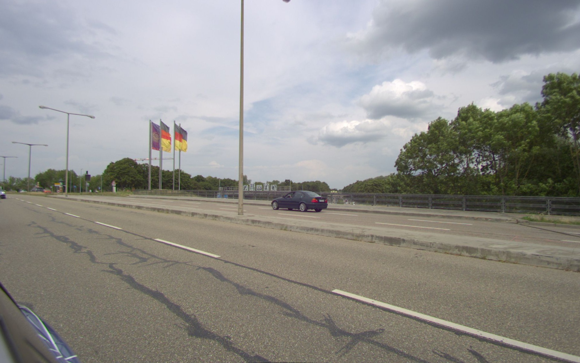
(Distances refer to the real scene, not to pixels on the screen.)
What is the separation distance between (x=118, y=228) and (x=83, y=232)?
42.2 inches

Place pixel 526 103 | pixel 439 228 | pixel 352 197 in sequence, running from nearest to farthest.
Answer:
pixel 439 228 < pixel 526 103 < pixel 352 197

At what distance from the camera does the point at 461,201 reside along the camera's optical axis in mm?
22006

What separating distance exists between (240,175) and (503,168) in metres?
22.1

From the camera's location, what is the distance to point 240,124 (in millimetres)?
12624

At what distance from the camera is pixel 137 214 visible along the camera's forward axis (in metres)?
16.1

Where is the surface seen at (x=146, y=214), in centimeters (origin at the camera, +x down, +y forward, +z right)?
(176, 1585, -730)

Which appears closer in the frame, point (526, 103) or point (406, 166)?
point (526, 103)

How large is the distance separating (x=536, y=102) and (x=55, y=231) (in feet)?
92.7

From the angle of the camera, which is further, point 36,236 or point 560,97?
point 560,97

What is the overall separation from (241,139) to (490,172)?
2017 cm

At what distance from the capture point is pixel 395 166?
2855 cm

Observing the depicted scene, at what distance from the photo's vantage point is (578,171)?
1812 centimetres

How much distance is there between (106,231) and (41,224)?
4.70 metres

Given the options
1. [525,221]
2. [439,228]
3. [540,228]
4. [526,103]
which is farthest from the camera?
[526,103]

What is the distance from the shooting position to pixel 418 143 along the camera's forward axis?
2492 centimetres

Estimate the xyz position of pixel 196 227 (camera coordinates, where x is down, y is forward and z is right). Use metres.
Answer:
(1.66, 10.97, -3.23)

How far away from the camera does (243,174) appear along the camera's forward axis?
1261 centimetres

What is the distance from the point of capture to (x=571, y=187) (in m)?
18.3

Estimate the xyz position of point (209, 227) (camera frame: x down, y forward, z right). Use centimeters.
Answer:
(164, 1075, -271)

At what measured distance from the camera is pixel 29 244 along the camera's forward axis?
26.6 feet

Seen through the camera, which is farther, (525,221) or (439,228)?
(525,221)

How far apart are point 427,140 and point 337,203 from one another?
11198 mm
